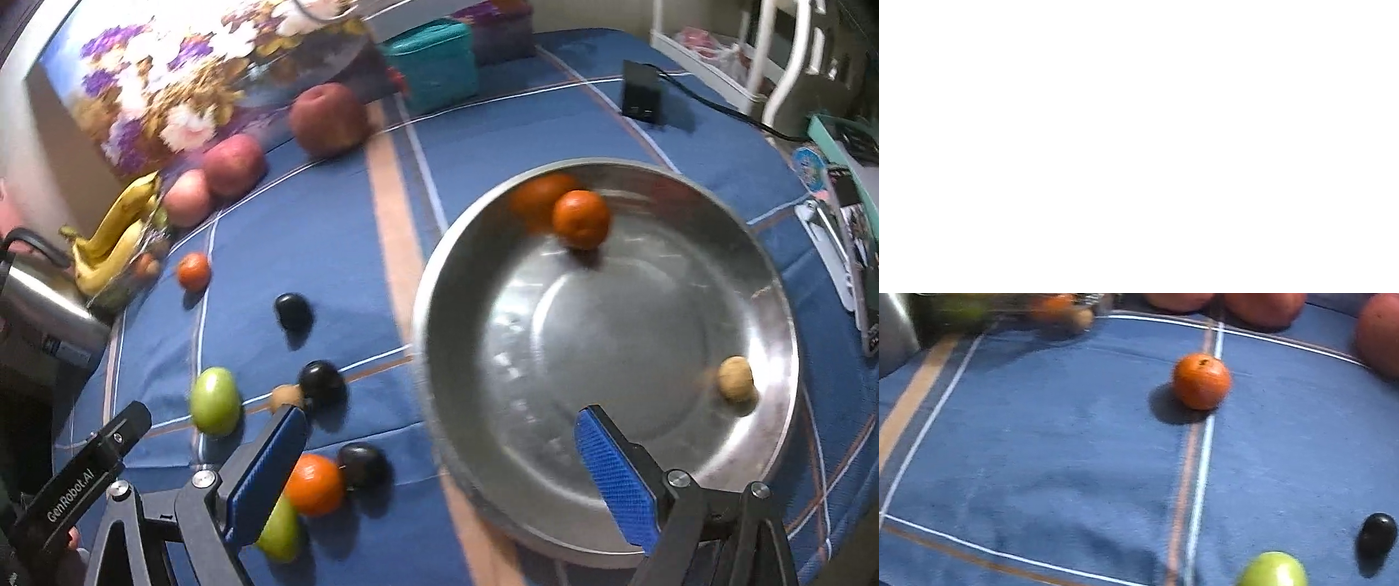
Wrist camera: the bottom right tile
### Judging by the image, how wide do you think the orange at x=1201, y=380 is? Measure in centimeters. No need to be exact.
It measures about 4cm.

### How far away does the orange at x=1201, y=380 sit from the point where this was shot? Measure in centimeters. No need to be exact.
That's 24cm.

